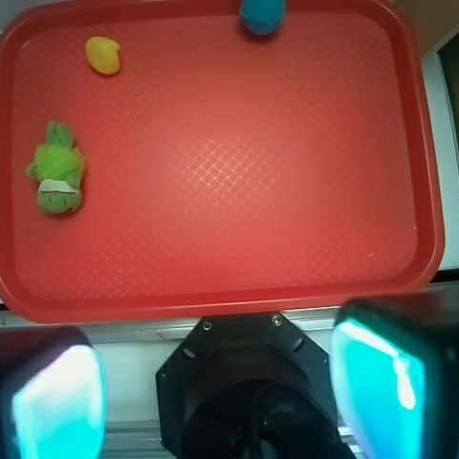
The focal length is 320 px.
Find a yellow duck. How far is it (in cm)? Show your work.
Pixel: (103, 54)
Opposite edges: (102, 36), (102, 74)
Size in the image = 74 − 36 = 38 px
True size ≈ 3.2 cm
Depth = focal length × true size ÷ size in the image = 320 × 3.2 ÷ 38 = 26.9 cm
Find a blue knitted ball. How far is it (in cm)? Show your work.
Pixel: (263, 14)
Opposite edges: (241, 18), (284, 18)
Size in the image = 284 − 241 = 43 px
True size ≈ 3.9 cm
Depth = focal length × true size ÷ size in the image = 320 × 3.9 ÷ 43 = 29.0 cm
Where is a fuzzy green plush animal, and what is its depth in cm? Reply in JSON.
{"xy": [57, 178], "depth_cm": 25.5}
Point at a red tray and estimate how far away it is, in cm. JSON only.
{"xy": [246, 172], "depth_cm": 28.8}
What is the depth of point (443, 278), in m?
0.29
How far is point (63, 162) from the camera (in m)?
0.26
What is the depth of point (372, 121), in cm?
29.4
